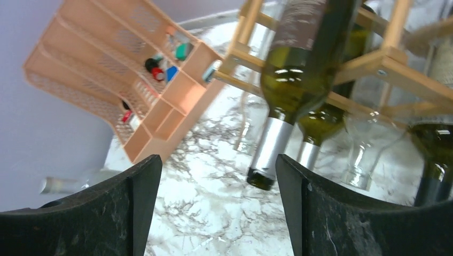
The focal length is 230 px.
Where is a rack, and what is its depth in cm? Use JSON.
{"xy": [102, 36], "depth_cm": 62.2}
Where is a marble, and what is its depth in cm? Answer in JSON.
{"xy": [219, 218], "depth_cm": 48.7}
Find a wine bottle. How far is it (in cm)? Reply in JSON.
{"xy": [431, 129], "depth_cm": 26.6}
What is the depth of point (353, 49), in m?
0.30
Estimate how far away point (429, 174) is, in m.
0.27
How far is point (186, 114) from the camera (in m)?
0.56
